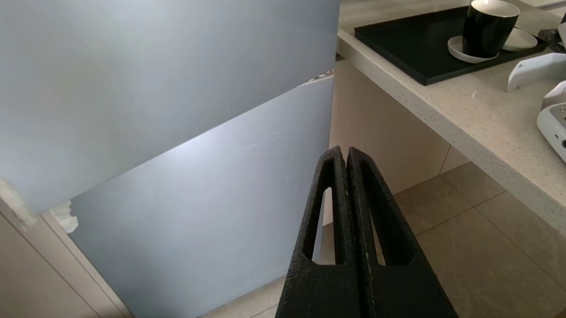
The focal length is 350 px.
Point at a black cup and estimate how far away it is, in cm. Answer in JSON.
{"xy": [491, 17], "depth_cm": 63.8}
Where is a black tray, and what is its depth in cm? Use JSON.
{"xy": [409, 39], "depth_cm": 76.6}
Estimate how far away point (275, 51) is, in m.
0.662
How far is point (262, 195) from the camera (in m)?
0.909
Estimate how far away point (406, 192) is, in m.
1.571
